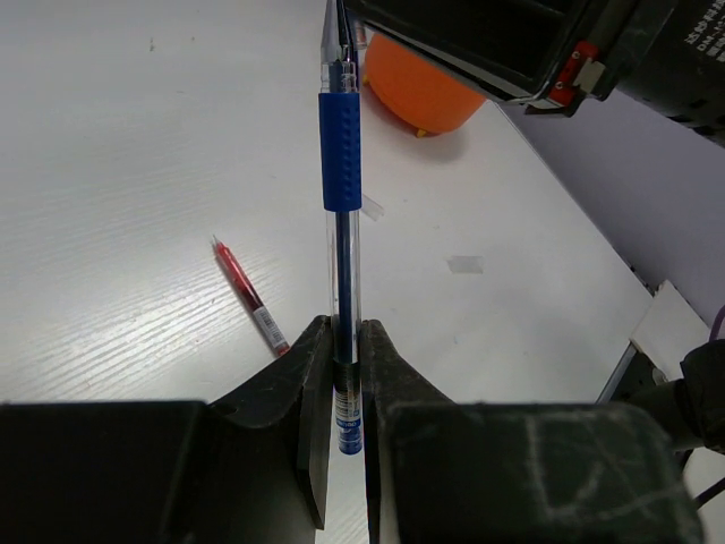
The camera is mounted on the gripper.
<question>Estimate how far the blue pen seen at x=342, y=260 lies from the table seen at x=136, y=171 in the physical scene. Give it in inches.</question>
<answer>~10.4 in</answer>
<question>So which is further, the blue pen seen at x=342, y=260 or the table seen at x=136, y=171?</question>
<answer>The table</answer>
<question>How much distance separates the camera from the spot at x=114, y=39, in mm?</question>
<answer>~369 mm</answer>
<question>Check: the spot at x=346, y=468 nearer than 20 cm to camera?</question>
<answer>No</answer>
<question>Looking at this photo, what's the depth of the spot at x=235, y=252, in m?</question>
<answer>~0.329 m</answer>
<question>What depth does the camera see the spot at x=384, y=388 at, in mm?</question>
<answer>~86 mm</answer>
